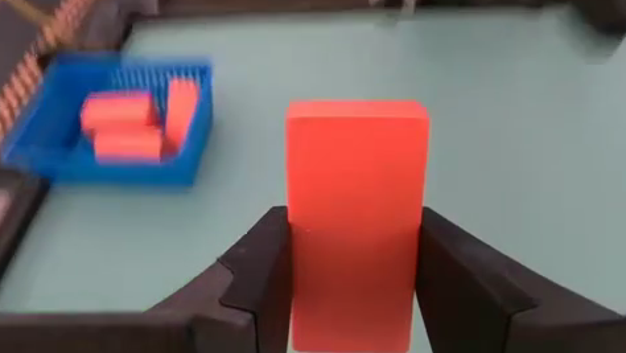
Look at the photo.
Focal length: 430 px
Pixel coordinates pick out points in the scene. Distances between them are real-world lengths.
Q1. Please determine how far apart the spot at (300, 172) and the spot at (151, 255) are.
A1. 27.3 cm

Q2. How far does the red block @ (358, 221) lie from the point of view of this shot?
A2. 10.7 cm

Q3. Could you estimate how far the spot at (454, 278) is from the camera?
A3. 7.8 cm

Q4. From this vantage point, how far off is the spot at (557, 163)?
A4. 34.7 cm

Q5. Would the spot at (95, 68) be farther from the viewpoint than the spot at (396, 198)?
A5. Yes

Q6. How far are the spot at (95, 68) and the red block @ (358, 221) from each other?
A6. 37.4 cm

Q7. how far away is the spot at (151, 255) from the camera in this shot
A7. 33.9 cm

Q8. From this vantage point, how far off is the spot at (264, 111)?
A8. 41.0 cm

